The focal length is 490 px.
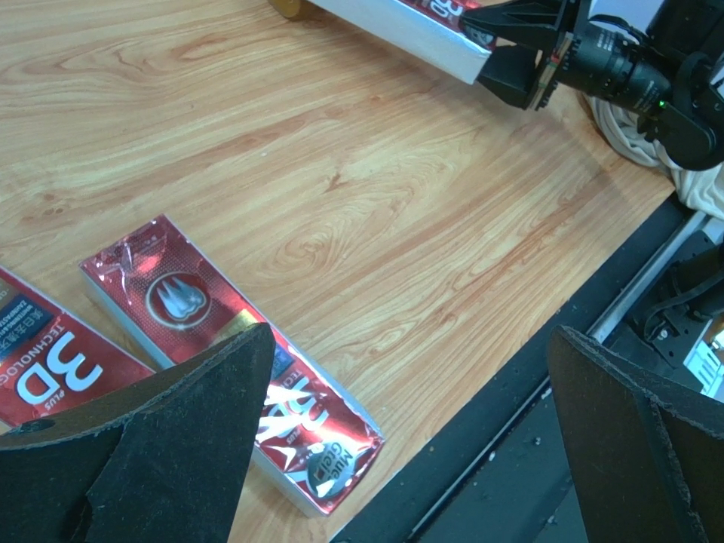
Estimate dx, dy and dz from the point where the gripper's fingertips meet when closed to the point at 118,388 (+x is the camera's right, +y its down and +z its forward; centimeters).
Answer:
(-13.9, 3.9, 11.5)

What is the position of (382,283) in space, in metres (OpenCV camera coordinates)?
(0.017, 0.009, 0.385)

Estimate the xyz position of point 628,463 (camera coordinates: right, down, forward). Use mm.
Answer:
(52, 37, 89)

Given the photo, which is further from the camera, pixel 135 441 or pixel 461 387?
pixel 461 387

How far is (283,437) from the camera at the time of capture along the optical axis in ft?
0.91

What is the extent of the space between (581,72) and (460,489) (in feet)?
1.21

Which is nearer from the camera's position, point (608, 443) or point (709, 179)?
point (608, 443)

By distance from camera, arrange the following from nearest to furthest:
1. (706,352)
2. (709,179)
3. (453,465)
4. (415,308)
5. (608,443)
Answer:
(608,443) → (453,465) → (415,308) → (706,352) → (709,179)

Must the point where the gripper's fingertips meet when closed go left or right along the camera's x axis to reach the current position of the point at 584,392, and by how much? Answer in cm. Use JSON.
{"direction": "right", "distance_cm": 3.9}

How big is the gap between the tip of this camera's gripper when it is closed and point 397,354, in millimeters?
219

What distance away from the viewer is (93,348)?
0.876 ft

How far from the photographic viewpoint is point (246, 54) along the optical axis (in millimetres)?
436

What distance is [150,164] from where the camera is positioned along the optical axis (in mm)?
364

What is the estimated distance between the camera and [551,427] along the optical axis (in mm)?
377

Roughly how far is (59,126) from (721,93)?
1.652 feet

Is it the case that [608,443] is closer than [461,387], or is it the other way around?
[608,443]

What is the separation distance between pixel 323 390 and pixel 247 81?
27.3 centimetres

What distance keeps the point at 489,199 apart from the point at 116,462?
42.8cm

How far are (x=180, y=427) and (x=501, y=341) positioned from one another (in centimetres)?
34.1

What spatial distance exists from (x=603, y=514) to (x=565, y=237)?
0.41 m

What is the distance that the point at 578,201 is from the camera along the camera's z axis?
0.50m

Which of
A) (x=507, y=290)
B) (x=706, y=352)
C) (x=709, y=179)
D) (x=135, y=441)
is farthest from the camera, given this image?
(x=709, y=179)

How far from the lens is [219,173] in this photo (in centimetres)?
37.9

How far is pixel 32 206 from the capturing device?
327mm

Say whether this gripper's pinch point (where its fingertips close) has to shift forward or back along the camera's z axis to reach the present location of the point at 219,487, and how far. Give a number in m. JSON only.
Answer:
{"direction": "back", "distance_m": 0.037}

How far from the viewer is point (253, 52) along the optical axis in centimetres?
43.9

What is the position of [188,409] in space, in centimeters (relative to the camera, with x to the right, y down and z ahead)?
(-3.3, 2.6, 9.6)
